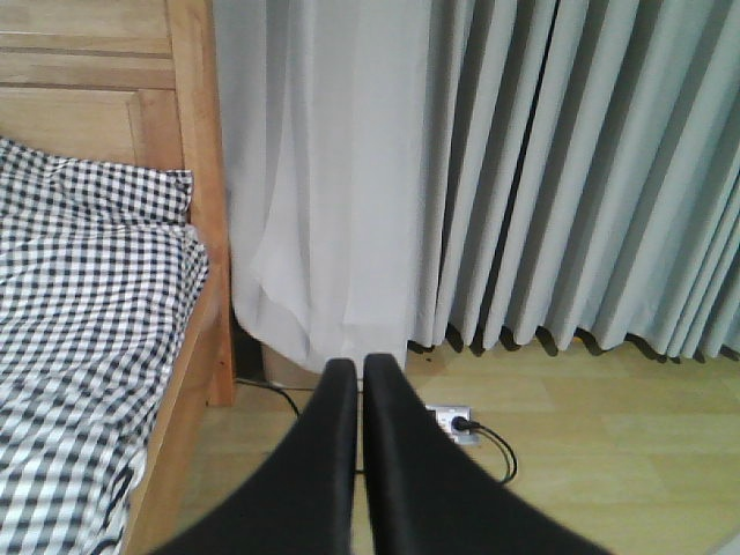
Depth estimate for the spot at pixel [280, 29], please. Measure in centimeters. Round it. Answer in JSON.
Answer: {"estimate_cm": 109}
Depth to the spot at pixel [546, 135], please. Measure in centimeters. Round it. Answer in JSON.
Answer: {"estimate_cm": 127}
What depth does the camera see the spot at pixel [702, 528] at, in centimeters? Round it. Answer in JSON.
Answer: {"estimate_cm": 117}
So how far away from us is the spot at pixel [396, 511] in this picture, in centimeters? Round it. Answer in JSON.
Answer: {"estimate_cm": 7}
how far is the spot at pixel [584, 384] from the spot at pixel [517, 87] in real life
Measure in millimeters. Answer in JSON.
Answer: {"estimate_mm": 801}
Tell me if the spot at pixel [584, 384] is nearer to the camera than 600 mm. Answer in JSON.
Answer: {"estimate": false}
